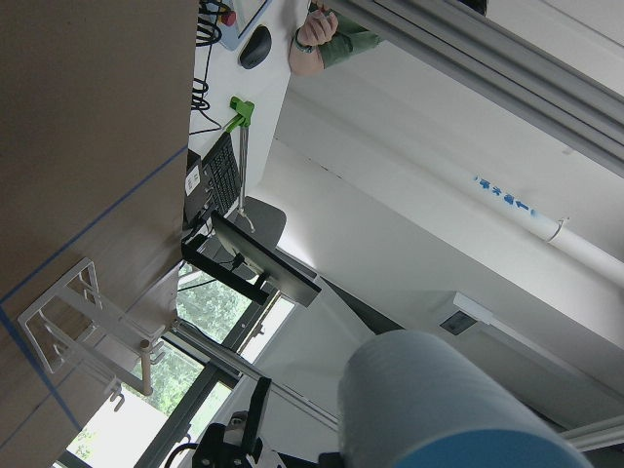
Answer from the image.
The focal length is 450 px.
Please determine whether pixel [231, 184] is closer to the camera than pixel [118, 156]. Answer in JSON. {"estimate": false}
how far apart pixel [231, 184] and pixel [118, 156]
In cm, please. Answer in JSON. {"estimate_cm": 84}
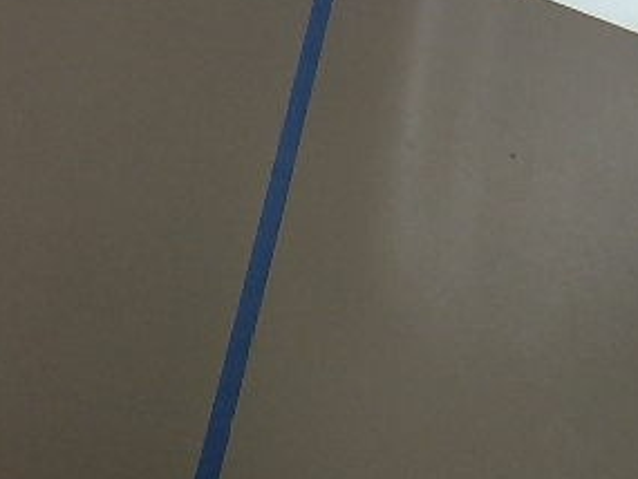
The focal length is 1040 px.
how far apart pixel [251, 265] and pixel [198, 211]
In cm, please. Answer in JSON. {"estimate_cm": 4}
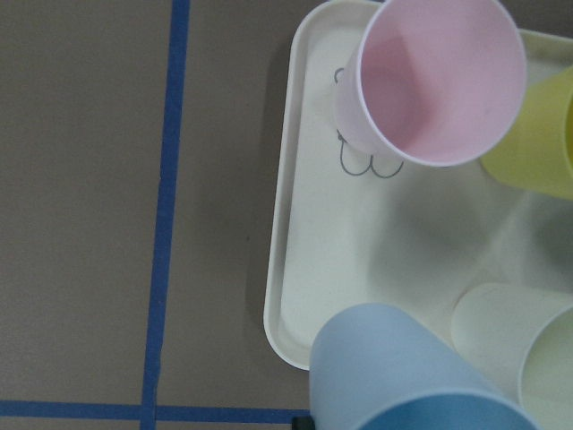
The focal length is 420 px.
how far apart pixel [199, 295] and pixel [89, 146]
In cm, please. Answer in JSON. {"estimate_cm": 11}
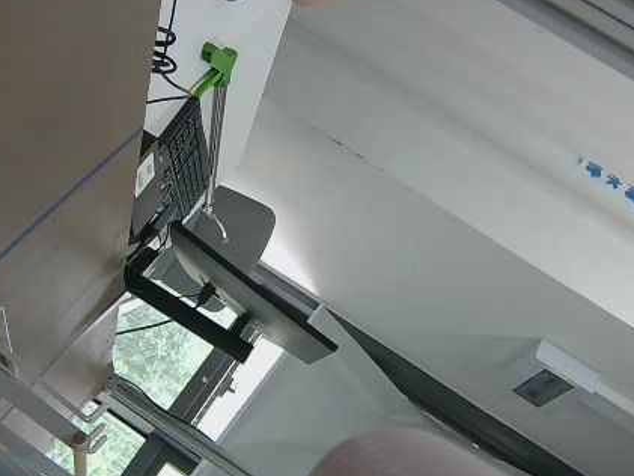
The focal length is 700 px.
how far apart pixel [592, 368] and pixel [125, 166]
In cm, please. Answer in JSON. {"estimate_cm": 221}
